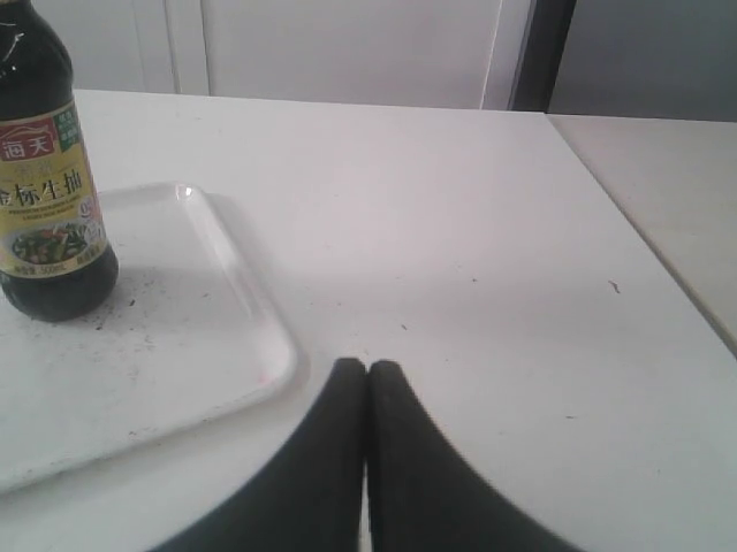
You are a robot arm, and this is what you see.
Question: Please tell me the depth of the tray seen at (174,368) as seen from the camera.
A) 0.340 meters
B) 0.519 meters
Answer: A)

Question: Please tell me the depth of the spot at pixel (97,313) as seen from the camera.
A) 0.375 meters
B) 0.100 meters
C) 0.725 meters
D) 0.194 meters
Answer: A)

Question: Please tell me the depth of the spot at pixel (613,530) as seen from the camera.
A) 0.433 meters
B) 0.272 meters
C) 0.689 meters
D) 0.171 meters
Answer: B)

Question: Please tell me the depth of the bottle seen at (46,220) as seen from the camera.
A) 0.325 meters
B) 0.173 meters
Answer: A)

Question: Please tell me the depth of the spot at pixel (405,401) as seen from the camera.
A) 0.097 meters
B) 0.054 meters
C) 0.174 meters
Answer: A)

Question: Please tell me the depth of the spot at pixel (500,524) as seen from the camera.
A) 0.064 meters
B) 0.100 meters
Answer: A)

